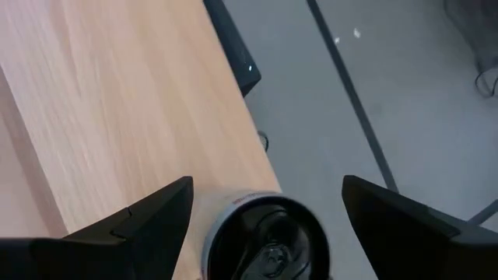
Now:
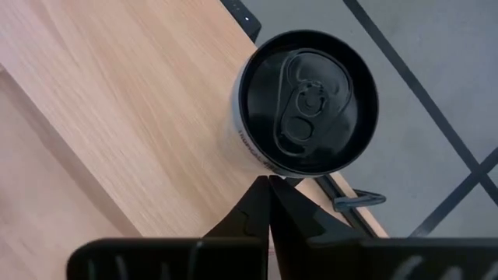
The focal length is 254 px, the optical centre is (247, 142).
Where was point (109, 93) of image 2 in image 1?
[102, 130]
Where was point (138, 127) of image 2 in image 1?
[120, 169]
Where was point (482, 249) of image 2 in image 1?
on the gripper
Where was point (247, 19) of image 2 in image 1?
[250, 69]
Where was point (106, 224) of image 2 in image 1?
hidden
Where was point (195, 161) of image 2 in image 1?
hidden
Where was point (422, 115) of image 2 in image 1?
hidden
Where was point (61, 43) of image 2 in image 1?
[71, 71]
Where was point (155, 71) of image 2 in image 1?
[153, 120]
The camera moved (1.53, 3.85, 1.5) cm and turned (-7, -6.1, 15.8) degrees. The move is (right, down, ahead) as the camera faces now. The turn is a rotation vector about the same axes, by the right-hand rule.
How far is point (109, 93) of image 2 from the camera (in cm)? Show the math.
Same point in image 1: (102, 130)
Lens distortion: small
Without the rotation = (102, 130) rotated by (7, 6.1, -15.8) degrees = (133, 135)
Disparity in y = 135 - 93 = 42 px
Pixels from centre = 135 - 142 = -7 px
Depth = (focal length · move down - pixels from centre · move ahead) / disparity = (254 · 3.85 - (-7) · 1.5) / 42 = (977.9 - (-10.5)) / 42 = 988.4 / 42 = 23.5 cm
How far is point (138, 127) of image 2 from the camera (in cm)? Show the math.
Same point in image 1: (120, 169)
Lens distortion: small
Without the rotation = (120, 169) rotated by (7, 6.1, -15.8) degrees = (160, 166)
Disparity in y = 166 - 127 = 39 px
Pixels from centre = 166 - 142 = 24 px
Depth = (focal length · move down - pixels from centre · move ahead) / disparity = (254 · 3.85 - 24 · 1.5) / 39 = (977.9 - 36) / 39 = 941.9 / 39 = 24.2 cm
